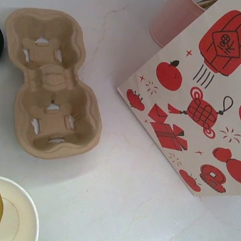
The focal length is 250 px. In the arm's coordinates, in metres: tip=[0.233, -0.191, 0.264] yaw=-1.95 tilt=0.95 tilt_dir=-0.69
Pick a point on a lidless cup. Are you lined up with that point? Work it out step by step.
Lidless cup: at (14, 225)
Where the gripper would land if lowered vertically: (46, 211)
Gap right in the picture ≈ -0.035 m
Gap up in the picture ≈ -0.015 m
Picture right, in the arm's axes = (cos(yaw), sin(yaw)) = (cos(-1.95), sin(-1.95)) = (-0.370, -0.929)
Picture up, in the arm's axes = (-sin(yaw), cos(yaw)) = (0.929, -0.370)
Move = gap right × picture right + gap up × picture up = -0.035 × (-0.370, -0.929) + (-0.015) × (0.929, -0.370) = (-0.001, 0.038) m
Target = tip + move = (0.233, -0.191) + (-0.001, 0.038) = (0.232, -0.153) m
Distance to move = √((-0.001)² + 0.038²) = 0.038 m
Lined up (within 0.02 m)? 0.038 ≥ 0.02, so no
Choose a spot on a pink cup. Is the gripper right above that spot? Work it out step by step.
Pink cup: at (178, 16)
Where the gripper would land if lowered vertically: (46, 211)
Gap right in the picture ≈ 0.165 m
Gap up in the picture ≈ 0.295 m
Picture right, in the arm's axes = (cos(yaw), sin(yaw)) = (cos(-1.95), sin(-1.95)) = (-0.370, -0.929)
Picture up, in the arm's axes = (-sin(yaw), cos(yaw)) = (0.929, -0.370)
Move = gap right × picture right + gap up × picture up = 0.165 × (-0.370, -0.929) + 0.295 × (0.929, -0.370) = (0.213, -0.262) m
Target = tip + move = (0.233, -0.191) + (0.213, -0.262) = (0.446, -0.453) m
Distance to move = √(0.213² + (-0.262)²) = 0.338 m
Lined up (within 0.02 m)? 0.338 ≥ 0.02, so no
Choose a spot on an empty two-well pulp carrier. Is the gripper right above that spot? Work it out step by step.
Empty two-well pulp carrier: at (54, 82)
Where the gripper would land if lowered vertically: (46, 211)
Gap right in the picture ≈ -0.013 m (measured parallel to the ground, though from here the point appears right of the landing spot)
Gap up in the picture ≈ 0.153 m
Picture right, in the arm's axes = (cos(yaw), sin(yaw)) = (cos(-1.95), sin(-1.95)) = (-0.370, -0.929)
Picture up, in the arm's axes = (-sin(yaw), cos(yaw)) = (0.929, -0.370)
Move = gap right × picture right + gap up × picture up = -0.013 × (-0.370, -0.929) + 0.153 × (0.929, -0.370) = (0.147, -0.045) m
Target = tip + move = (0.233, -0.191) + (0.147, -0.045) = (0.380, -0.236) m
Distance to move = √(0.147² + (-0.045)²) = 0.154 m
Lined up (within 0.02 m)? 0.154 ≥ 0.02, so no
